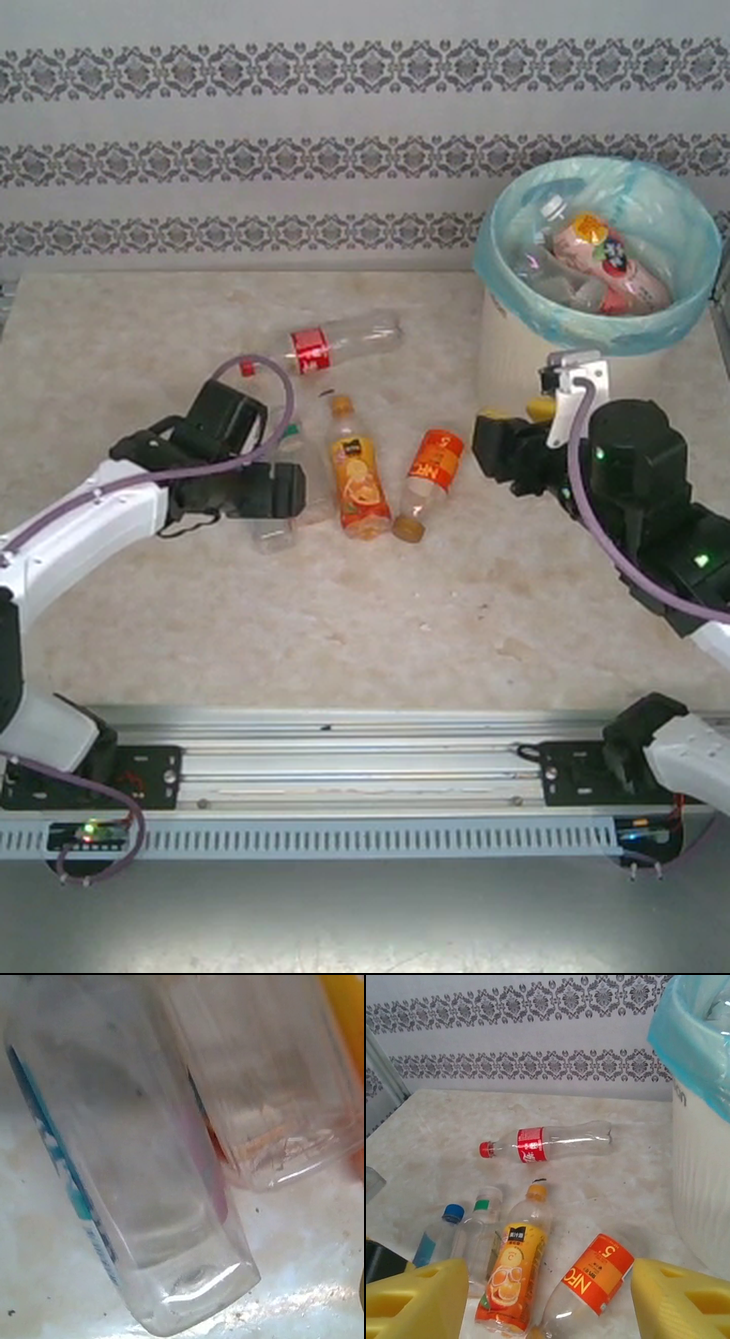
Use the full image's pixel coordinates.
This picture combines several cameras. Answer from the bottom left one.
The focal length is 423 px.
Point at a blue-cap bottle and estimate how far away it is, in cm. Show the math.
Pixel: (129, 1167)
Edge pixels: (38, 1132), (184, 1068)
Size in the image = sqrt((184 - 38)^2 + (1132 - 1068)^2) = 159 px
True size: about 5.5 cm
Distance from the camera = focal length * true size / size in the image = 423 * 5.5 / 159 = 14.6 cm
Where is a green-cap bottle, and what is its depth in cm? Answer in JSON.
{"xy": [257, 1059], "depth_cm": 14.9}
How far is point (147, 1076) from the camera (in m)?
0.142
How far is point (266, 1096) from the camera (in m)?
0.149
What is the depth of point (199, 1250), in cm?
14.7
